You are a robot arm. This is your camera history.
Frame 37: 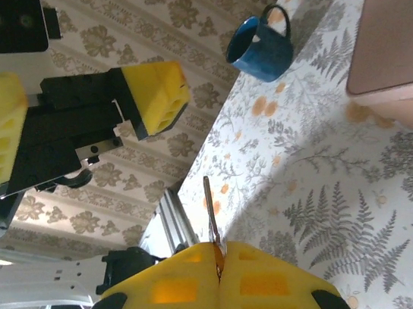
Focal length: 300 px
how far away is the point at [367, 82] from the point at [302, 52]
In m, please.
0.264
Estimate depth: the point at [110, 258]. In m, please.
0.460
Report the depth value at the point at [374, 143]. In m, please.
0.309
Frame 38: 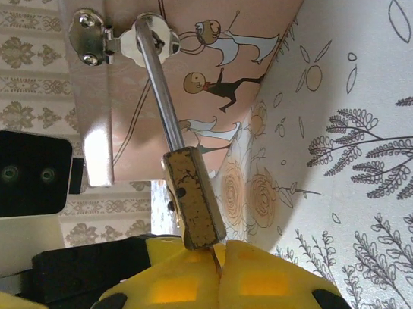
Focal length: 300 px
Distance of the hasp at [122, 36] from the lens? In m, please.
0.099
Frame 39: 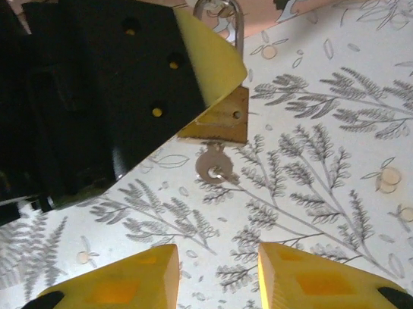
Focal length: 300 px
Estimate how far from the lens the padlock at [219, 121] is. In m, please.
0.121
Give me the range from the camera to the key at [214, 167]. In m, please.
0.126
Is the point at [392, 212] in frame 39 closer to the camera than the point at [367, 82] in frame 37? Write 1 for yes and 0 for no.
1
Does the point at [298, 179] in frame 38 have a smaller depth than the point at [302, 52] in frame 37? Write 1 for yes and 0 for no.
1
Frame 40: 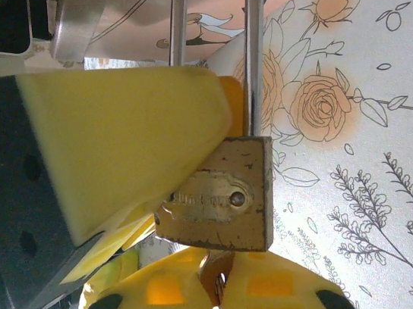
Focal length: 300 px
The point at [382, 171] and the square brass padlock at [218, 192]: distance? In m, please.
0.065
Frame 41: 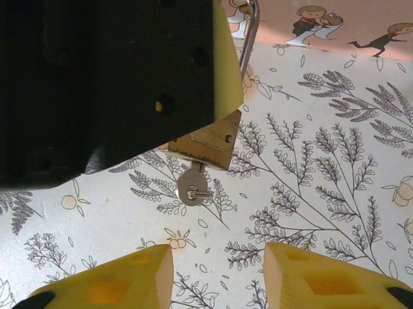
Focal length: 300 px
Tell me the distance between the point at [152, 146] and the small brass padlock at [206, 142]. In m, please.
0.033
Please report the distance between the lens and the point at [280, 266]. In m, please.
0.074
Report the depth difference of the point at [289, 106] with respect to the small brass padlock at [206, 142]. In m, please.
0.071
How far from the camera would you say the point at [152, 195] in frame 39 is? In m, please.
0.190
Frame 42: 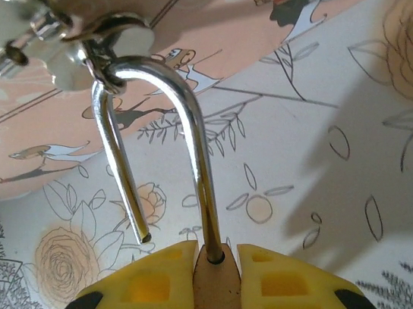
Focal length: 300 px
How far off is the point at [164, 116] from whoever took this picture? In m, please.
0.116
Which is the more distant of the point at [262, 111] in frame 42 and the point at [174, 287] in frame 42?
point at [262, 111] in frame 42
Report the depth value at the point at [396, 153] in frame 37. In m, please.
0.285
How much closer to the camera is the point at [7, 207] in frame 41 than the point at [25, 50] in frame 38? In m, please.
0.493
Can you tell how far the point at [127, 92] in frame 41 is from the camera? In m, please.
0.069
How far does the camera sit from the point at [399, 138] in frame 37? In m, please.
0.287
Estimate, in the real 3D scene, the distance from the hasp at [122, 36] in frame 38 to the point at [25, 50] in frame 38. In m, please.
0.703
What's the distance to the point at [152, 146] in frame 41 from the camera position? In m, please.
0.073
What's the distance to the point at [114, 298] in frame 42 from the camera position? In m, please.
0.063
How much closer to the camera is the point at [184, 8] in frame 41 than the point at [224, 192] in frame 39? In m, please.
0.098
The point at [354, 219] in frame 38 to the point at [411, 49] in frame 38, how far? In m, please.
0.048
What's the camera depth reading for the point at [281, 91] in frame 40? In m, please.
0.129
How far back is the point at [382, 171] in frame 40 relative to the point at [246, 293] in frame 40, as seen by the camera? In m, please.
0.030
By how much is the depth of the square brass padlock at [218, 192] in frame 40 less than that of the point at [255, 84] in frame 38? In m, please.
0.083
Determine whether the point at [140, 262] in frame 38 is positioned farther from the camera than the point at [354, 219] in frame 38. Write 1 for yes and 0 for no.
1
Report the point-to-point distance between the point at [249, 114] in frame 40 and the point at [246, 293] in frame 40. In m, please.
0.039
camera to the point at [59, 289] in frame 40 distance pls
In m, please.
0.063
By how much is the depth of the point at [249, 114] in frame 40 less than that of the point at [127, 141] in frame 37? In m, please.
0.658
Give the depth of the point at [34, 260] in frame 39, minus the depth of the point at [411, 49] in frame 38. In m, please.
0.140
